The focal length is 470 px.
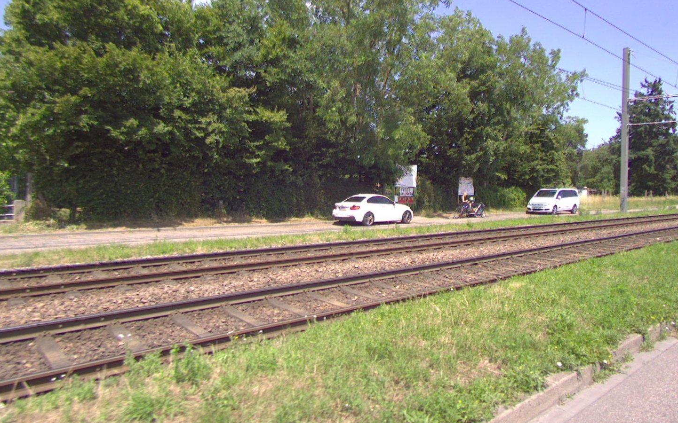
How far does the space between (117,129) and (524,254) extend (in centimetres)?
1306

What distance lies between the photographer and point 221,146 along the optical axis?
70.7 feet

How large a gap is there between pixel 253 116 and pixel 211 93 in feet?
6.88

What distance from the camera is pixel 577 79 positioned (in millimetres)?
37072

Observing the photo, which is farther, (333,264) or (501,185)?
(501,185)

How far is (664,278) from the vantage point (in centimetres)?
700

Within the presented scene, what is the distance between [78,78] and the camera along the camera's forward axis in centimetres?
1503

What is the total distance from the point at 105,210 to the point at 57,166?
7.45 feet

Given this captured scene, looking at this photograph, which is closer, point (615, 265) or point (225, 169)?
point (615, 265)

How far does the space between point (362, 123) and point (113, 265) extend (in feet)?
60.2

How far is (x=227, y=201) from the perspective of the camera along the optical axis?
2103cm

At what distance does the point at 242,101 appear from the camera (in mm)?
17545

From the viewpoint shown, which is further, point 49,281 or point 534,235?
point 534,235

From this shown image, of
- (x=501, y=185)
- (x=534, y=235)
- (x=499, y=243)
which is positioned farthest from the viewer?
(x=501, y=185)

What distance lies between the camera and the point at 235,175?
2208 cm

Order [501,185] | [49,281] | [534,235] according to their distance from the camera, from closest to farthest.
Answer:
[49,281]
[534,235]
[501,185]

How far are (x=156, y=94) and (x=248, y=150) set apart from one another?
5.71 m

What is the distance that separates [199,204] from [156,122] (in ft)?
15.2

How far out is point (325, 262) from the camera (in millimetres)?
10141

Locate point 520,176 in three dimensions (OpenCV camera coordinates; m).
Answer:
(14.54, -2.67, 37.92)

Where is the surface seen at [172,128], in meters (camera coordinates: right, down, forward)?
(-6.29, -3.02, 17.39)

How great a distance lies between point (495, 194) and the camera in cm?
3473

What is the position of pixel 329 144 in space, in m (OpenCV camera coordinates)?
(-0.53, -3.46, 24.99)
